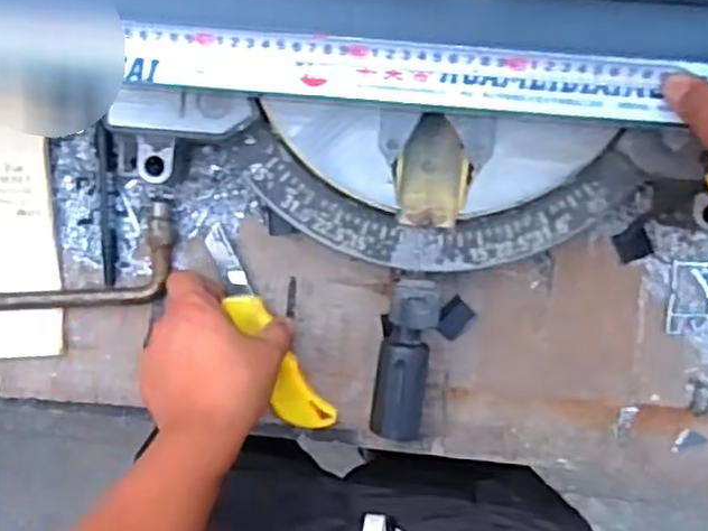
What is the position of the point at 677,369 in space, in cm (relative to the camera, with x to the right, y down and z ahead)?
(25.9, 8.5, 66.2)

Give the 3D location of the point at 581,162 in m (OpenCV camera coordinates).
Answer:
(0.158, -0.073, 0.571)

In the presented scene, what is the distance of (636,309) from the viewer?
0.654 metres

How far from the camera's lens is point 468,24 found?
20.16 inches

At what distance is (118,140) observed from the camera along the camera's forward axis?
1.996 feet

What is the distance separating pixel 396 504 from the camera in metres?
0.681

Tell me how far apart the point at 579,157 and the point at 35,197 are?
424mm

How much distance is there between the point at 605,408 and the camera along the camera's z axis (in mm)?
660

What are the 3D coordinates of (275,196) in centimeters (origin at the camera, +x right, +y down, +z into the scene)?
(-6.2, -5.2, 57.7)

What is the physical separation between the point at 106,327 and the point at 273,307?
143 mm

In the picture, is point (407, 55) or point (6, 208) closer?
point (407, 55)

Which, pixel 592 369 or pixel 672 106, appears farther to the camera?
pixel 592 369

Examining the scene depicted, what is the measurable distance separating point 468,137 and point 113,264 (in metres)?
0.303

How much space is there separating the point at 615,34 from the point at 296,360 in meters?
0.334

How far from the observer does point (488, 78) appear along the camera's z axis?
50.5cm

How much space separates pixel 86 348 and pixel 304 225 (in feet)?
0.723

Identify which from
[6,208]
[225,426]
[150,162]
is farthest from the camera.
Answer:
[6,208]

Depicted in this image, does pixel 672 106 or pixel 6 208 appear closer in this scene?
pixel 672 106

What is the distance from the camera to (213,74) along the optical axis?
0.496 m

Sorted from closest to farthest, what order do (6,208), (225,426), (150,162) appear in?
(225,426)
(150,162)
(6,208)

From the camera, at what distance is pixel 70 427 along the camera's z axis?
4.544 ft

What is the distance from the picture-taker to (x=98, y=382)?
0.637m
